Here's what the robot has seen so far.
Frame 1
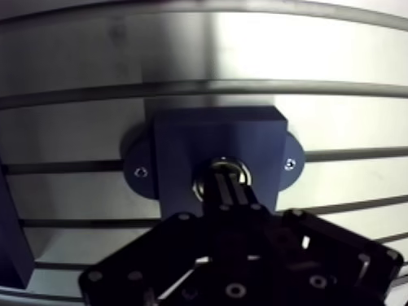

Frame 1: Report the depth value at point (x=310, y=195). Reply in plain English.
From the lens, point (x=310, y=195) is about 22.9 centimeters away.
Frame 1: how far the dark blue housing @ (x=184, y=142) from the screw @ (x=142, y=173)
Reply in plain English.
The straight-line distance between the dark blue housing @ (x=184, y=142) and the screw @ (x=142, y=173) is 4.1 centimeters.
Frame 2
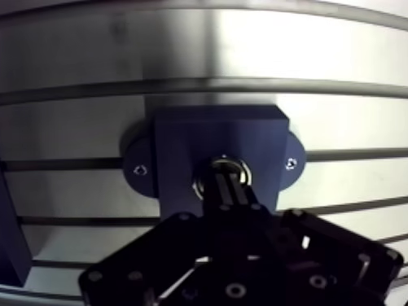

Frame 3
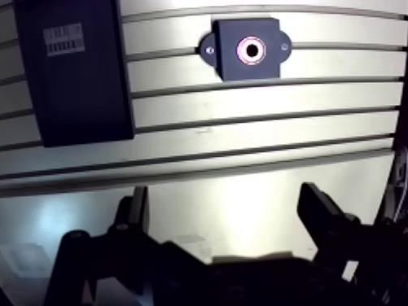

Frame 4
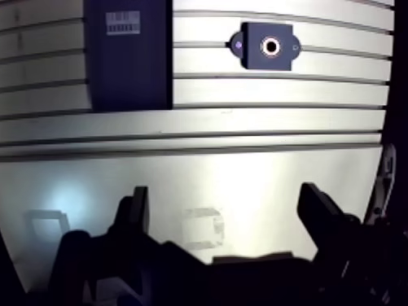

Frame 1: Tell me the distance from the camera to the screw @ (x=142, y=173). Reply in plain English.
From where the picture was taken, the screw @ (x=142, y=173) is about 19.3 centimeters away.
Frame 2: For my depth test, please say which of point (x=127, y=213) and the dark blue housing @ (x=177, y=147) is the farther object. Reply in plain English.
Out of point (x=127, y=213) and the dark blue housing @ (x=177, y=147), the one further from the camera is point (x=127, y=213).
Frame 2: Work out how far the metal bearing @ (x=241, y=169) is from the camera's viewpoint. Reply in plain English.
The picture puts the metal bearing @ (x=241, y=169) at a depth of 17.5 centimeters.
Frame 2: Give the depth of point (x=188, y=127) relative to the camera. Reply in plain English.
Relative to the camera, point (x=188, y=127) sits at a depth of 16.5 centimeters.
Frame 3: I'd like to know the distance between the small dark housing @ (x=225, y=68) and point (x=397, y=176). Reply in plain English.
The real-world distance between the small dark housing @ (x=225, y=68) and point (x=397, y=176) is approximately 38.5 centimeters.
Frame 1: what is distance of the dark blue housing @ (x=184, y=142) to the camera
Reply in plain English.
The z-distance from the camera to the dark blue housing @ (x=184, y=142) is 17.0 centimeters.
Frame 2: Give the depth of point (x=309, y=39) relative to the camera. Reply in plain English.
Measured from the camera, point (x=309, y=39) is 17.3 centimeters away.
